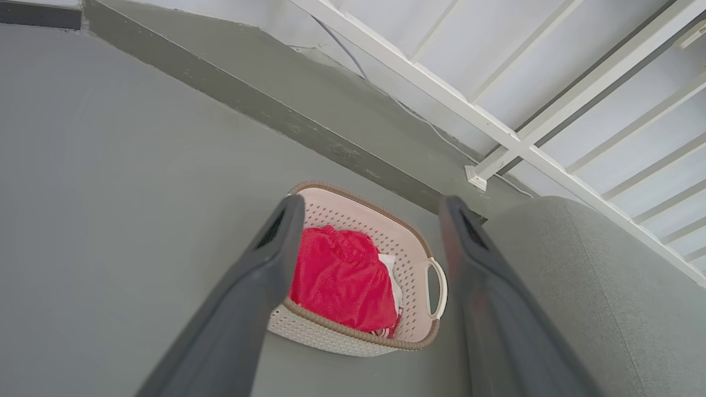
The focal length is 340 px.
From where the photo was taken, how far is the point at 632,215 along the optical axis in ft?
3.622

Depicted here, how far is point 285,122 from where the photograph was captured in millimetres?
762

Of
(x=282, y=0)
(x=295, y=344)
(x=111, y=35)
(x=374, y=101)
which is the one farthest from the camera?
(x=374, y=101)

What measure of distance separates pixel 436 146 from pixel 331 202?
0.544m

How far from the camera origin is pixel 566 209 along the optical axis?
630 mm

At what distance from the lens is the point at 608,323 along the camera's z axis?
1.543 ft

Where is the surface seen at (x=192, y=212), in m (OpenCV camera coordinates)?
(-0.268, 0.022, 0.567)

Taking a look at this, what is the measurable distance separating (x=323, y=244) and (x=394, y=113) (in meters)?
0.566

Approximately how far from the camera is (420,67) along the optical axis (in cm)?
79.3

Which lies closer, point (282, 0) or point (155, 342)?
point (155, 342)

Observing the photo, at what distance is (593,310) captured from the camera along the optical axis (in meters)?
0.489

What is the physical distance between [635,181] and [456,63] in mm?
669

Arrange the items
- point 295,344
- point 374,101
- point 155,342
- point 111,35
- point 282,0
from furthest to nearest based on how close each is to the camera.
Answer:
point 374,101 → point 282,0 → point 111,35 → point 295,344 → point 155,342

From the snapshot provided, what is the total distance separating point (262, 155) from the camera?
2.361 ft

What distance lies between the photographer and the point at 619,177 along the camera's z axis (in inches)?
39.85

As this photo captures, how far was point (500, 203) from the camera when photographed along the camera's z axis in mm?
1034

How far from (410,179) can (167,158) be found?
542 mm

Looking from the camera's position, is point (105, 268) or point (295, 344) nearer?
point (105, 268)

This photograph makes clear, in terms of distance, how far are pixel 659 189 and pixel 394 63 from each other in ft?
3.119

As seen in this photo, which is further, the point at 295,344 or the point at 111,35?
the point at 111,35

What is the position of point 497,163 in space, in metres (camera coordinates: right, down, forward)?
(0.421, -0.104, 0.971)

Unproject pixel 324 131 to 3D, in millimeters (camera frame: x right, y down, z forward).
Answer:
(-65, -155, 771)

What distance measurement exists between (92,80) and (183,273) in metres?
0.404
